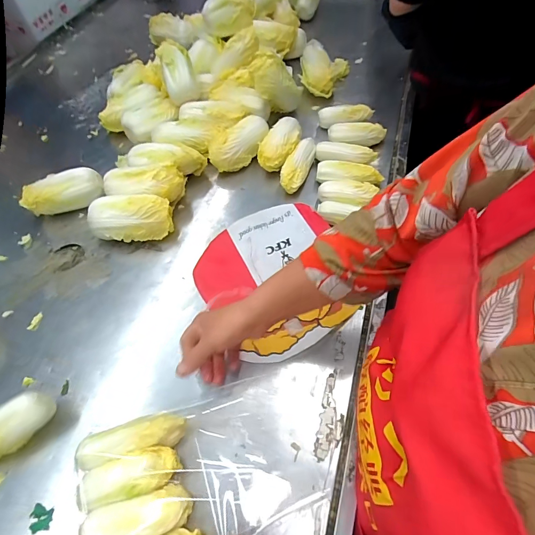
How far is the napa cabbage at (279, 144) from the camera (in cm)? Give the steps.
Edge pixels: (296, 119), (262, 168)
Physical size ≈ 12.2 cm
Size in the image = √((296 − 262)² + (168 − 119)²) = 60 px
Focal length ≈ 340 px
Distance = focal length × physical size / size in the image = 340 × 12.2 / 60 = 69.1 cm
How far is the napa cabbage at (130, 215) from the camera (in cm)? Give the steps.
Edge pixels: (87, 219), (172, 217)
Physical size ≈ 15.2 cm
Size in the image = √((172 − 87)² + (219 − 217)²) = 85 px
Distance = focal length × physical size / size in the image = 340 × 15.2 / 85 = 60.8 cm
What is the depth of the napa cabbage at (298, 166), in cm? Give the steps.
Edge pixels: (312, 138), (285, 192)
Physical size ≈ 11.8 cm
Size in the image = √((312 − 285)² + (192 − 138)²) = 60 px
Distance = focal length × physical size / size in the image = 340 × 11.8 / 60 = 66.9 cm
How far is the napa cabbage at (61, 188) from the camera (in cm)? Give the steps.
Edge pixels: (18, 203), (103, 182)
Physical size ≈ 16.7 cm
Size in the image = √((103 − 18)² + (203 − 182)²) = 88 px
Distance = focal length × physical size / size in the image = 340 × 16.7 / 88 = 64.5 cm
